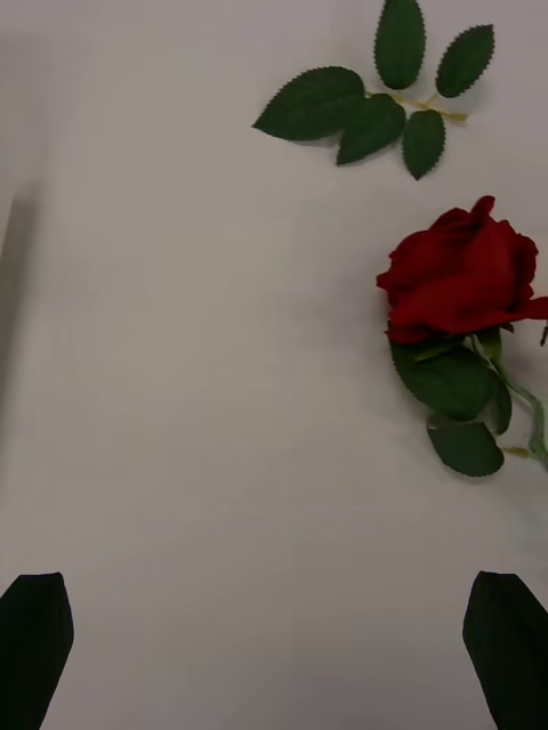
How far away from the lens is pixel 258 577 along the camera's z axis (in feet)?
0.860

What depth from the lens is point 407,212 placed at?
0.961 feet

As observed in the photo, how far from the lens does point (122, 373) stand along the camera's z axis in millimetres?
281

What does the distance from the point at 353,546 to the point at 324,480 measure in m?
0.042

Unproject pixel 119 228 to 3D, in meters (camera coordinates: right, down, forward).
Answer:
(-0.101, -0.091, 0.296)

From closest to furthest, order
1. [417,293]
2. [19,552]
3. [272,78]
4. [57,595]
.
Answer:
[57,595]
[417,293]
[19,552]
[272,78]

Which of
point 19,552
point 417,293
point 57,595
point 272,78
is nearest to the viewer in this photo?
point 57,595

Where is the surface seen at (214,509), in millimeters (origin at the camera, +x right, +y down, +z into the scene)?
(-34, 87, 268)

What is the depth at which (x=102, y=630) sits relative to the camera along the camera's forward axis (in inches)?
10.22

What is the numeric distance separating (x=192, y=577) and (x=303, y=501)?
7.9 cm

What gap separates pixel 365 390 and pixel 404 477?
5.7cm

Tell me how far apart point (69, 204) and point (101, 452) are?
0.167m

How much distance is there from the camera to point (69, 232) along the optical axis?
29.6cm

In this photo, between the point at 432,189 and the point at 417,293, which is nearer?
the point at 417,293

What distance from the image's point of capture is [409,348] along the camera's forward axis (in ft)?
0.857

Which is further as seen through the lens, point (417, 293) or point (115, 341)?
point (115, 341)

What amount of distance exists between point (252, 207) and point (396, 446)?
17.9 cm

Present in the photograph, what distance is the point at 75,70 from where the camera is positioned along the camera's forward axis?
1.031 ft

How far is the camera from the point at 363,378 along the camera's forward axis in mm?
278

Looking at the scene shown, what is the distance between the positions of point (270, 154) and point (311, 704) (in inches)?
13.40

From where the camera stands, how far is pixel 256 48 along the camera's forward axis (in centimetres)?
31.3

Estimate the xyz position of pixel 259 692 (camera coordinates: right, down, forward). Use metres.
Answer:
(-0.007, 0.188, 0.253)

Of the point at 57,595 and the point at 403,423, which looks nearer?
the point at 57,595
